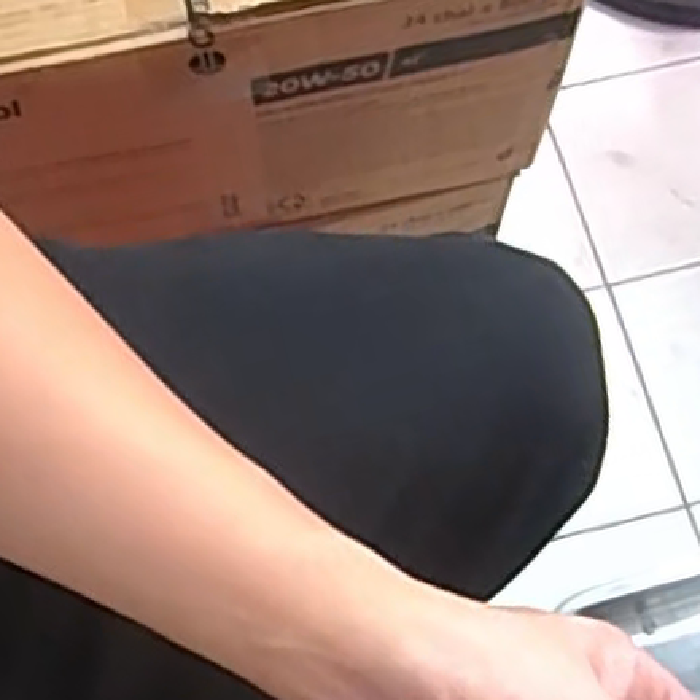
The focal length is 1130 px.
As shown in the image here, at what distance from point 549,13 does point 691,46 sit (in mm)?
591

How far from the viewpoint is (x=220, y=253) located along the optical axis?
0.426 metres

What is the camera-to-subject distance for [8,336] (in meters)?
0.303

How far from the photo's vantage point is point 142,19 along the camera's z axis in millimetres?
525

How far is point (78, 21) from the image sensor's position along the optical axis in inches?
20.64

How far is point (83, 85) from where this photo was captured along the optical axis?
536mm

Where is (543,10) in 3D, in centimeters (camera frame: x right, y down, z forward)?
(9.8, -17.3, 57.3)

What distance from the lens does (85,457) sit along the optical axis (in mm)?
303

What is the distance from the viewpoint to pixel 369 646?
0.320 m

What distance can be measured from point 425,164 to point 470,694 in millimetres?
444

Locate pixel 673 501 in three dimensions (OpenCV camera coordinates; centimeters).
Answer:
(26.8, 12.6, 94.1)

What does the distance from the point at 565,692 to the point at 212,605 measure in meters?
0.102

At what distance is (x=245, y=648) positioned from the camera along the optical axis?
32.8 cm

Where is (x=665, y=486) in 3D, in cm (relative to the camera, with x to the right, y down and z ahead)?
(26.3, 11.3, 94.9)

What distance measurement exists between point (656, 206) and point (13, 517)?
2.710 ft

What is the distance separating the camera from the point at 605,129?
1.050 metres

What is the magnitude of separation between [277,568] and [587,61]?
2.818 ft
